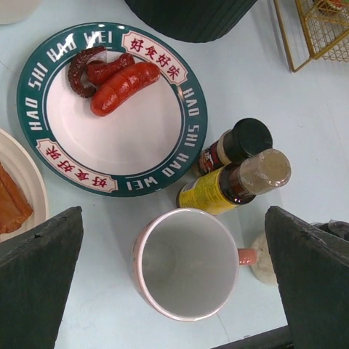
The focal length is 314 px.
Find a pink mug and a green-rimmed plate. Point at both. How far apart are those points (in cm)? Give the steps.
Pink mug: at (187, 264), depth ≈ 30.0 cm
Green-rimmed plate: at (128, 142), depth ≈ 34.2 cm
Offset in the image plane ≈ 13.7 cm
Depth offset = 34.2 - 30.0 = 4.2 cm
Distance = √(offset in the image plane² + depth offset²) = √(13.7² + 4.2²) = 14.3 cm
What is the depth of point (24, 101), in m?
0.30
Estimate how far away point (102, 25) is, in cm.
34.9
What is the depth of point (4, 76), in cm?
32.0
